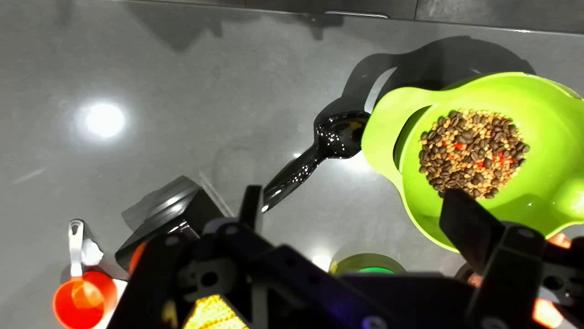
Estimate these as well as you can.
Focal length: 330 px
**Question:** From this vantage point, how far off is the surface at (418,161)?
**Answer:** 400 mm

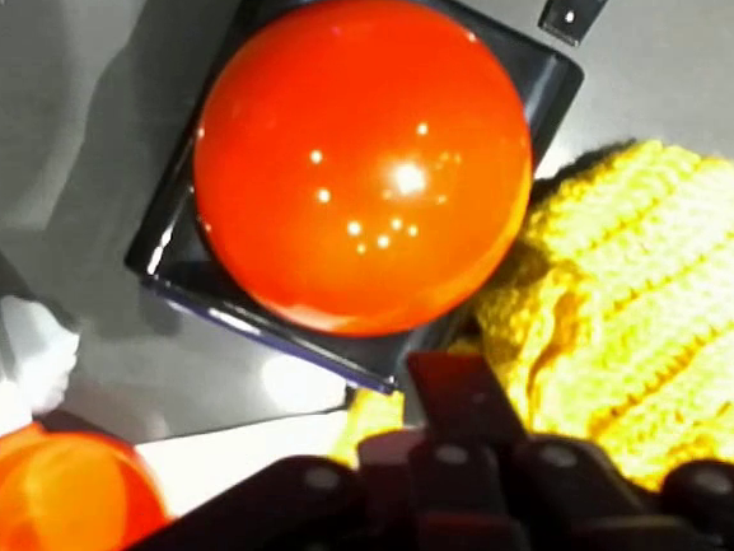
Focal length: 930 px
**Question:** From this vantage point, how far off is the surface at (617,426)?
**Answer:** 311 mm

